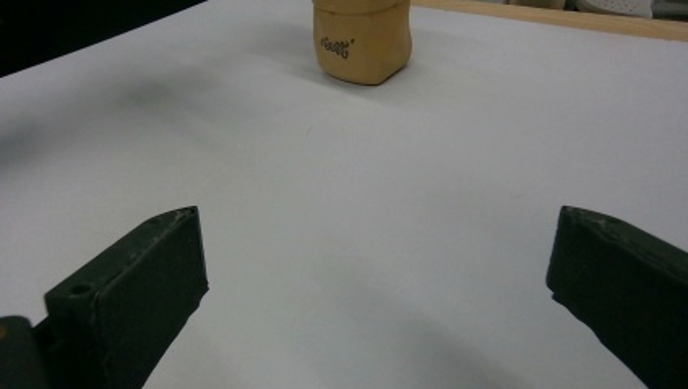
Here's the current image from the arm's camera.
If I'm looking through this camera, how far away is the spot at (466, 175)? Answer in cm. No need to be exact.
20 cm
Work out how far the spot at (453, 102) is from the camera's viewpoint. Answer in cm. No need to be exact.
26 cm
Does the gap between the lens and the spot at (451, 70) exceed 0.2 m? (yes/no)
yes
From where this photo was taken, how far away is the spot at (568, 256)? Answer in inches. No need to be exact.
3 in
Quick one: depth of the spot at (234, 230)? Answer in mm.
201 mm
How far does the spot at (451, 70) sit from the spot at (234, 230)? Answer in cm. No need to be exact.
22 cm
